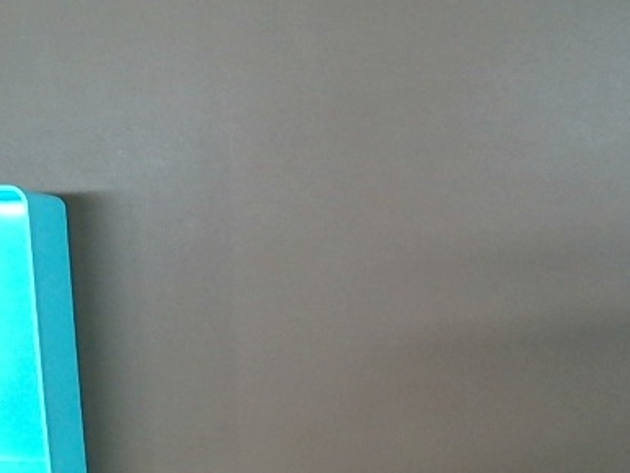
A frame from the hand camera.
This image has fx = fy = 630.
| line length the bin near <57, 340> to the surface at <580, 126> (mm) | 522 |
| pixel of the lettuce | Not found |
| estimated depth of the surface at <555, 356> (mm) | 613 |
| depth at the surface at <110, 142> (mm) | 603 |
